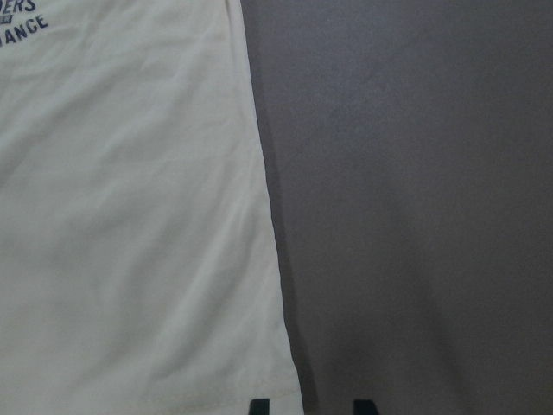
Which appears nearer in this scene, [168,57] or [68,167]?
[68,167]

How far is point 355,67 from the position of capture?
9.30 inches

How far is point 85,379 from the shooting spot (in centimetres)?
18.2

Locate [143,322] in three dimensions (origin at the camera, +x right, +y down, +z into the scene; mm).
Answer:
(-64, 55, 190)

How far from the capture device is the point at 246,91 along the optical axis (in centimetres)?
23.1

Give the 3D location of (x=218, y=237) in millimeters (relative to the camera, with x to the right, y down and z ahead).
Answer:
(-30, 16, 202)

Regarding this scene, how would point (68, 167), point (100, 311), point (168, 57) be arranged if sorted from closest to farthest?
point (100, 311)
point (68, 167)
point (168, 57)

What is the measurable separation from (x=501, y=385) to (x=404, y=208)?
91 millimetres

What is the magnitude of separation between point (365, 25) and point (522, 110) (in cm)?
10.4

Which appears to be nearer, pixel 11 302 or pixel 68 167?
pixel 11 302

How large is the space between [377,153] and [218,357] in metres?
0.132

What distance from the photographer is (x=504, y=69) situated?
23.3 centimetres

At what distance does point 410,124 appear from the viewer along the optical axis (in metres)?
0.223

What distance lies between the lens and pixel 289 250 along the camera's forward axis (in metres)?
0.202

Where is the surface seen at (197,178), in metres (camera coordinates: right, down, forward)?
(-0.043, -0.015, 0.213)

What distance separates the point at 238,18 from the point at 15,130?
0.145 meters

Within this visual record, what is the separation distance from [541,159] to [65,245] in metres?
0.254

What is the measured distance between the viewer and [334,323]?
0.190 meters

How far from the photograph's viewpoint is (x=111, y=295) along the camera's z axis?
0.194m

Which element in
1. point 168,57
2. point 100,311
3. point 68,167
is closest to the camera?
point 100,311

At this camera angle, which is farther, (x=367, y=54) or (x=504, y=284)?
(x=367, y=54)

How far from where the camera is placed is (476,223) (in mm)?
204

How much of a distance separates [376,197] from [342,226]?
24mm
